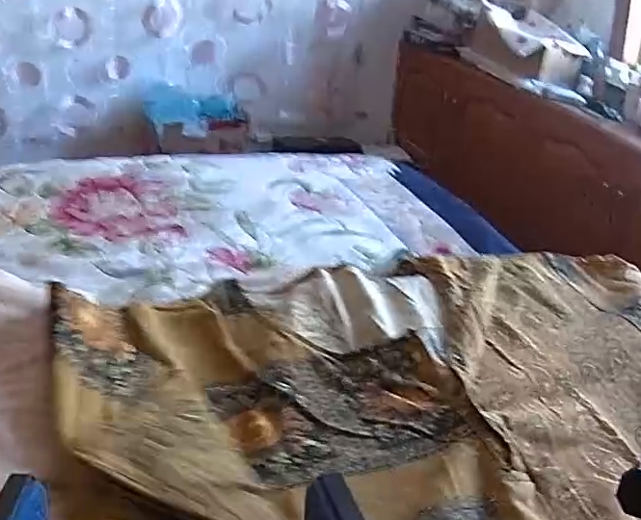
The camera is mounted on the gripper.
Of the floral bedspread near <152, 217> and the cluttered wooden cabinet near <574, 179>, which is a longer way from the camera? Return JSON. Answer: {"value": "cluttered wooden cabinet"}
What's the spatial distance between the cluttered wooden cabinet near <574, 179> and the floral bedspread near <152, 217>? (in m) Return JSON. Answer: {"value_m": 1.178}
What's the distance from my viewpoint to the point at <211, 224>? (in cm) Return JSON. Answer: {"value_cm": 113.2}
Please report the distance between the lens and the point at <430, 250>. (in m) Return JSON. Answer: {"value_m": 1.178}
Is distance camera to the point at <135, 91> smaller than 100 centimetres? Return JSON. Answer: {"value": false}
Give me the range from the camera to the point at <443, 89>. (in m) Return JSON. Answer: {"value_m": 2.075}
